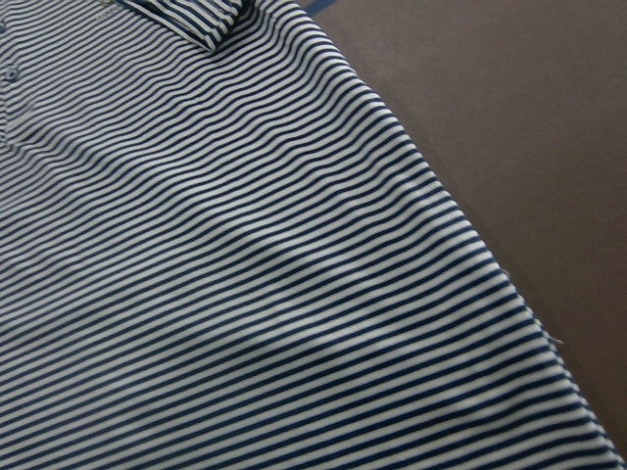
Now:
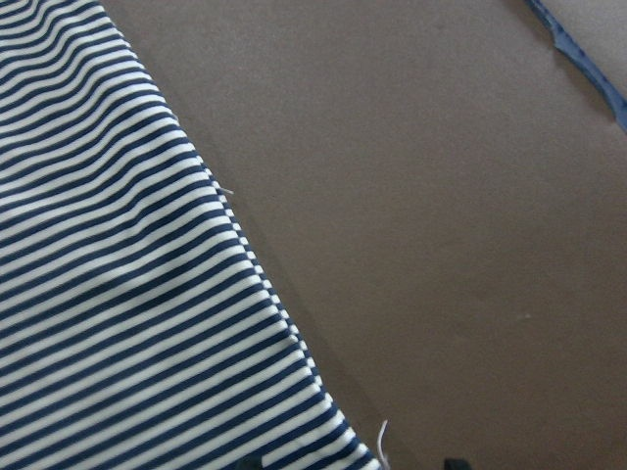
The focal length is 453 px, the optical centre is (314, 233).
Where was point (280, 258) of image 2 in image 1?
[606, 402]
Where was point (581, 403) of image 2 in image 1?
out of view
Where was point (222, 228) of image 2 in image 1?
[560, 378]
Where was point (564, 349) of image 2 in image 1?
out of view
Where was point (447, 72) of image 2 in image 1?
out of view
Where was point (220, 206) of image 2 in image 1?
[555, 356]
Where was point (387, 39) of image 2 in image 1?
out of view
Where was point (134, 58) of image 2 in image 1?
[465, 219]
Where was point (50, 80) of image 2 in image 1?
[393, 234]
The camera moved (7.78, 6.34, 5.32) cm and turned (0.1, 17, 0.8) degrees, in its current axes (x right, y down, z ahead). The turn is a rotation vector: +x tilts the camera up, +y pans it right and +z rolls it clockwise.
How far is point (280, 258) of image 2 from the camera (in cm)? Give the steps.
In image 1: (606, 402)
Lens distortion: small
With the camera's turn undone = (606, 402) rotated by (-0.1, -17, -0.8) degrees = (444, 379)
Shift in x = 444 - 280 = 164 px
Pixels from centre = 444 - 314 = 130 px
Depth = (focal length · move right - pixels from centre · move ahead) / shift = (453 · 7.78 - 130 · 5.32) / 164 = (3524.34 - 691.6) / 164 = 2832.74 / 164 = 17.3 cm
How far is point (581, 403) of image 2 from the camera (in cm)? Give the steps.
In image 1: out of view, so can't triangulate
Depth ≈ 15.9 cm
